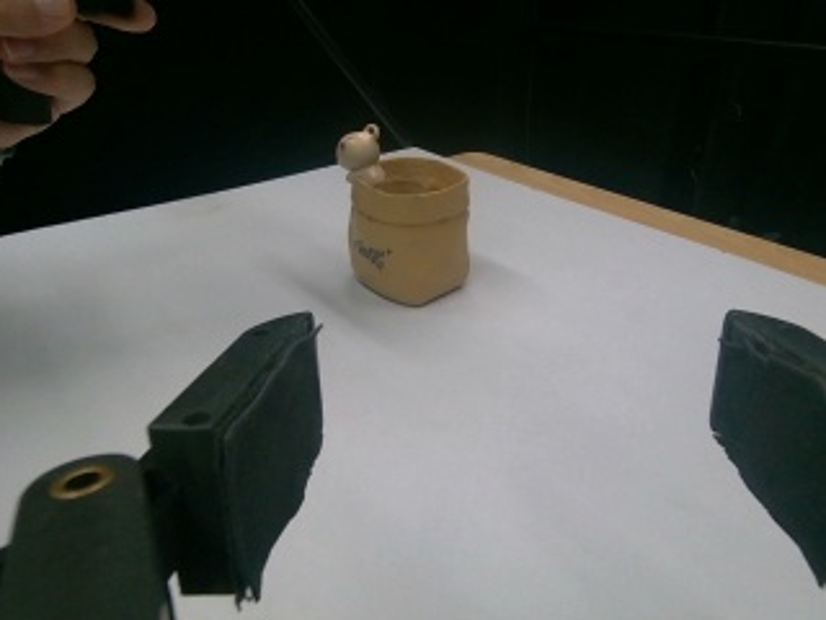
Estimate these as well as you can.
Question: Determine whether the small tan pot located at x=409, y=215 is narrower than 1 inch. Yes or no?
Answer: No.

